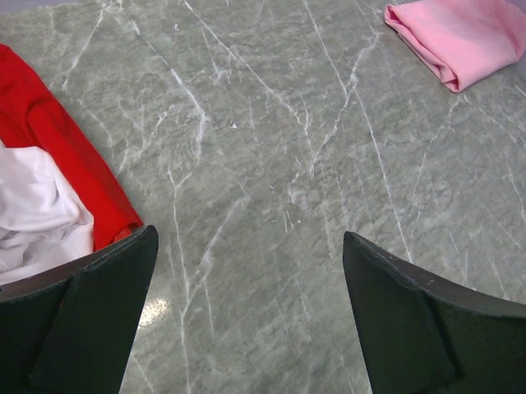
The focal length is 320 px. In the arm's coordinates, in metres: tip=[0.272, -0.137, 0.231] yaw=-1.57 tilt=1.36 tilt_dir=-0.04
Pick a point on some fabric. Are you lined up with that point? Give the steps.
Fabric: at (34, 119)
Where the gripper would land if it went straight down: (215, 306)
Error right in the picture ≈ -0.188 m
Error up in the picture ≈ 0.148 m
Picture right, in the arm's axes = (cos(yaw), sin(yaw)) = (cos(-1.57), sin(-1.57)) = (0.001, -1.000)
Picture up, in the arm's axes = (-sin(yaw), cos(yaw)) = (1.000, 0.001)
Move = error right * picture right + error up * picture up = -0.188 * (0.001, -1.000) + 0.148 * (1.000, 0.001) = (0.148, 0.188) m
Goal = tip + move = (0.272, -0.137) + (0.148, 0.188) = (0.420, 0.051) m
Distance to move = sqrt(0.148^2 + 0.188^2) = 0.239 m
Lined up (within 0.02 m)? 0.239 >= 0.02, so no
